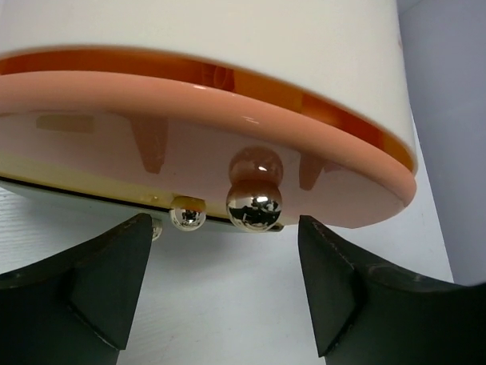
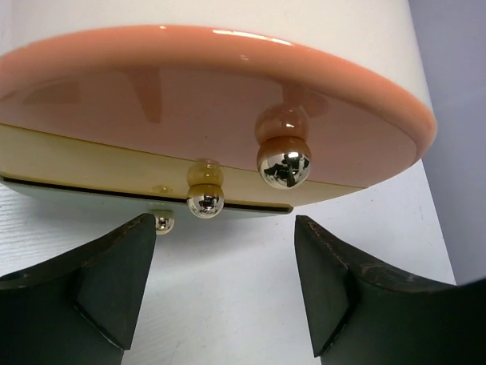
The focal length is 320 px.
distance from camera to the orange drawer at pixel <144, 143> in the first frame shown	10.7 cm
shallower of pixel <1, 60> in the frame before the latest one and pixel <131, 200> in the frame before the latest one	pixel <1, 60> in the frame before the latest one
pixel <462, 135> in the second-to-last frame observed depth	61.7 cm
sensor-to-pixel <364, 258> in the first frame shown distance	9.2 cm
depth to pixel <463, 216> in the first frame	62.4 cm
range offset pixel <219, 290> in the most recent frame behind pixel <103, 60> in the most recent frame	25.0 cm
